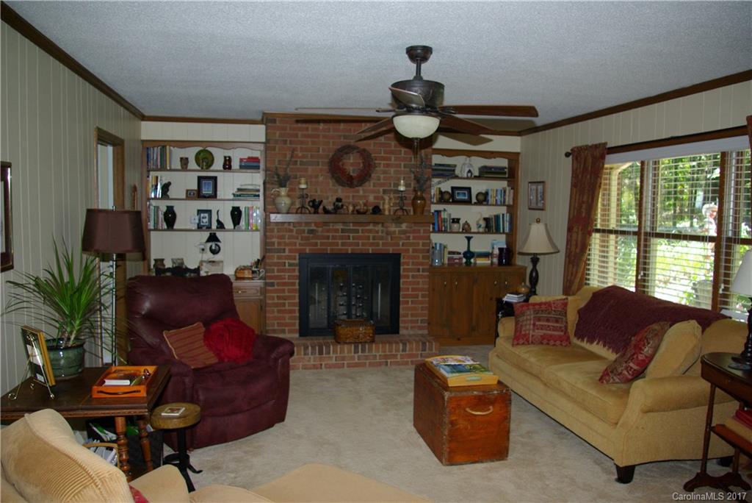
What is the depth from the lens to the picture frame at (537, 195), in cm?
621.8
